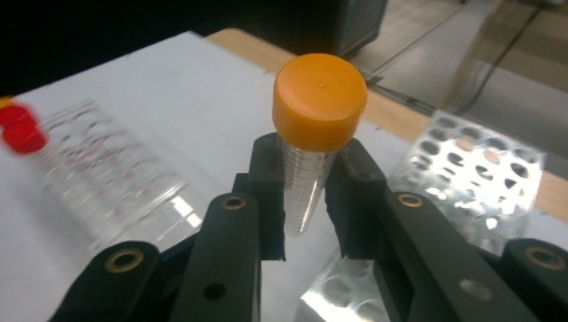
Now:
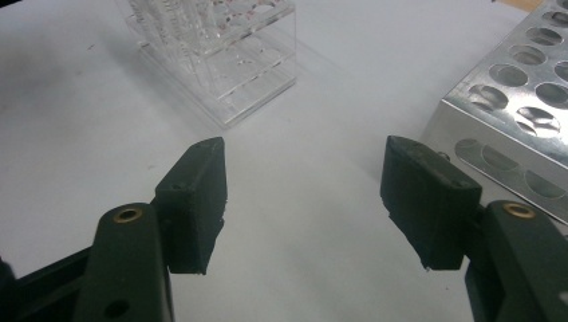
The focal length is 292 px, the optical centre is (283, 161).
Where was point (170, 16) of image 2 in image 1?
[68, 197]
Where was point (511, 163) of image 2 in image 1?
out of view
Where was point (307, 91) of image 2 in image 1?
hidden
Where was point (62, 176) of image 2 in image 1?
out of view
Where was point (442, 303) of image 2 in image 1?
out of view
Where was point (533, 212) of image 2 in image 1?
on the gripper
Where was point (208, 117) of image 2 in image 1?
hidden
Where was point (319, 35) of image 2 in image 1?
[229, 169]
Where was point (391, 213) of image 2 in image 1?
on the gripper
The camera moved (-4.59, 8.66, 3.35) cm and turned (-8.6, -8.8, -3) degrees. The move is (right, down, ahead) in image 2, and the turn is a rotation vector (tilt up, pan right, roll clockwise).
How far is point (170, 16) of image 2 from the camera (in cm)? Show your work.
Same point in image 1: (68, 197)
Lens distortion: small
With the camera's turn undone = (68, 197) rotated by (8.6, 8.8, 3) degrees = (131, 143)
Disparity in y = 143 − 16 = 127 px
Pixels from centre = 143 − 161 = -18 px
Depth = (focal length × move down − pixels from centre × move ahead) / disparity = (292 × 8.66 − (-18) × 3.35) / 127 = (2528.72 − (-60.3)) / 127 = 2589.02 / 127 = 20.4 cm
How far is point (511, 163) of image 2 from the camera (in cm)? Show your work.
Same point in image 1: out of view, so can't triangulate
Depth by eye ≈ 14.1 cm
